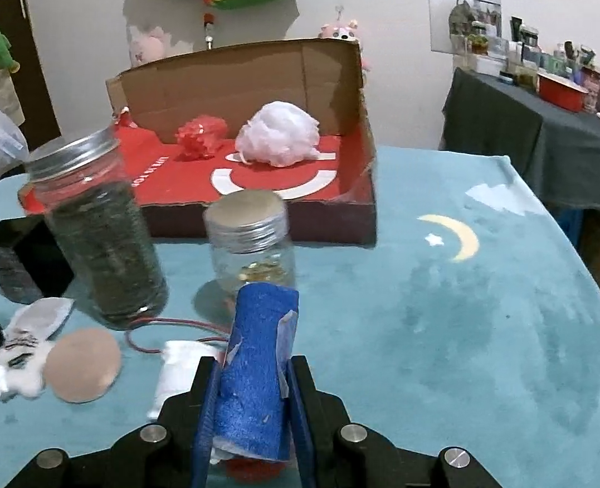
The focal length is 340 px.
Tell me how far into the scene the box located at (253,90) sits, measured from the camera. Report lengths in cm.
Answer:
43.7
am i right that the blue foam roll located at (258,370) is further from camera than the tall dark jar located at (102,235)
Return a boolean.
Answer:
false
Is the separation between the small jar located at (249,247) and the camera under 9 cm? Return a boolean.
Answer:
false
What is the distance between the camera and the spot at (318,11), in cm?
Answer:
103.4
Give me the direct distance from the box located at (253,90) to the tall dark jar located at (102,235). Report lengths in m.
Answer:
0.345
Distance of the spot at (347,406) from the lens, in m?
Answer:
0.155
